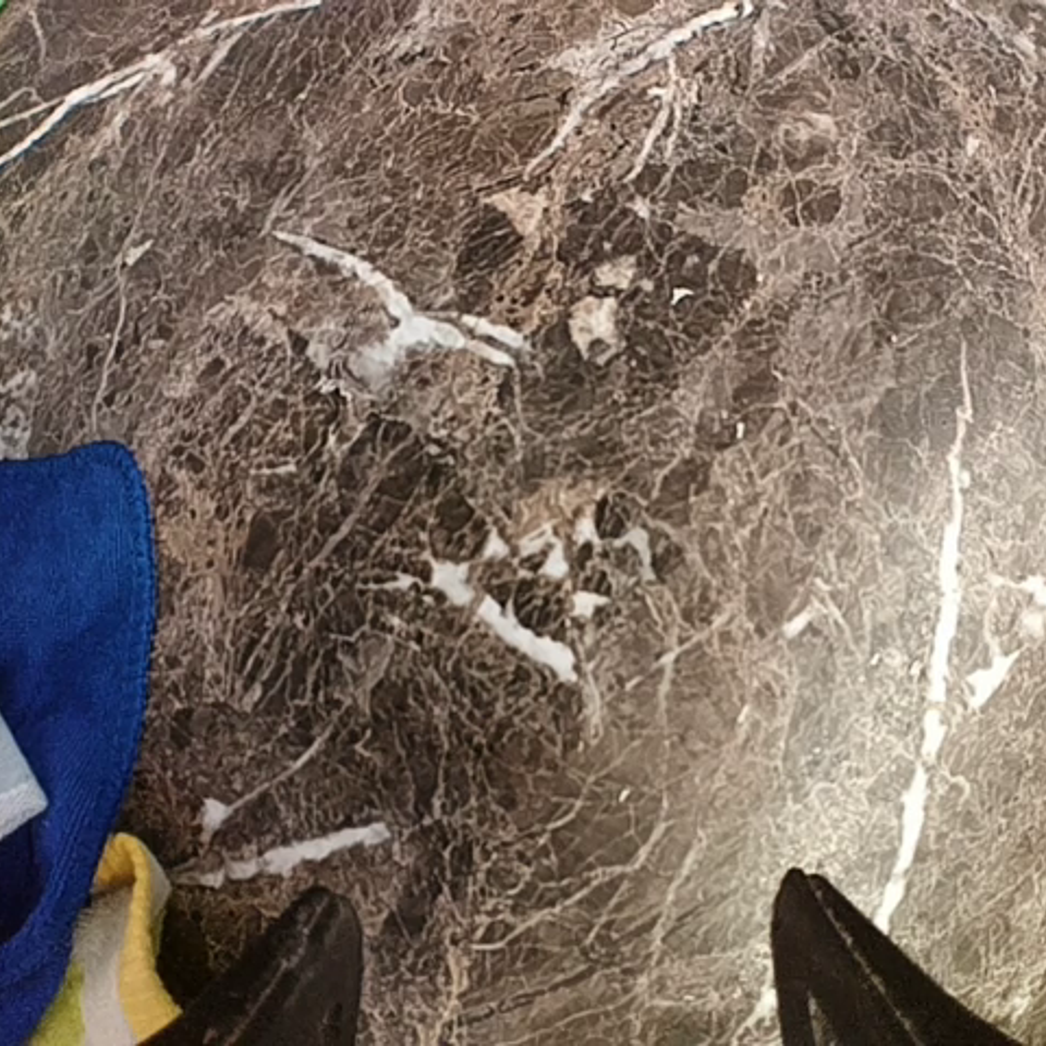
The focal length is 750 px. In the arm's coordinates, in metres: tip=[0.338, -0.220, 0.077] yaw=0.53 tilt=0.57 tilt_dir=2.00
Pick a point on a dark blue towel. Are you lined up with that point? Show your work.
Dark blue towel: at (33, 545)
Going straight down, the gripper lands at: (548, 816)
Offset right in the picture ≈ -0.123 m
Offset up in the picture ≈ 0.059 m
Picture right, in the arm's axes = (cos(yaw), sin(yaw)) = (cos(0.53), sin(0.53)) = (0.863, 0.506)
Picture up, in the arm's axes = (-sin(yaw), cos(yaw)) = (-0.506, 0.863)
Move = offset right × picture right + offset up × picture up = -0.123 × (0.863, 0.506) + 0.059 × (-0.506, 0.863) = (-0.136, -0.011) m
Target = tip + move = (0.338, -0.220) + (-0.136, -0.011) = (0.202, -0.231) m
Distance to move = √((-0.136)² + (-0.011)²) = 0.136 m
Lined up (within 0.02 m)? 0.136 ≥ 0.02, so no
